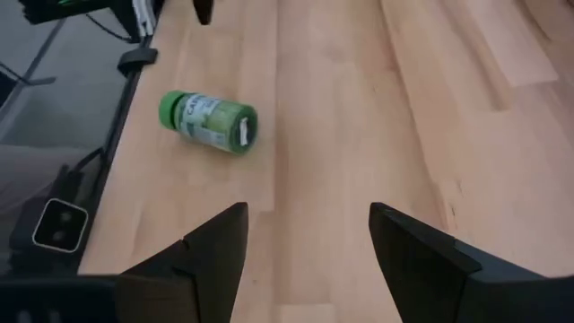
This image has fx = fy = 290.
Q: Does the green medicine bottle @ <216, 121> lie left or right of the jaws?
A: left
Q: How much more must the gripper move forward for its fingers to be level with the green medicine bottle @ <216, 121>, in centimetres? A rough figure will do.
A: 17
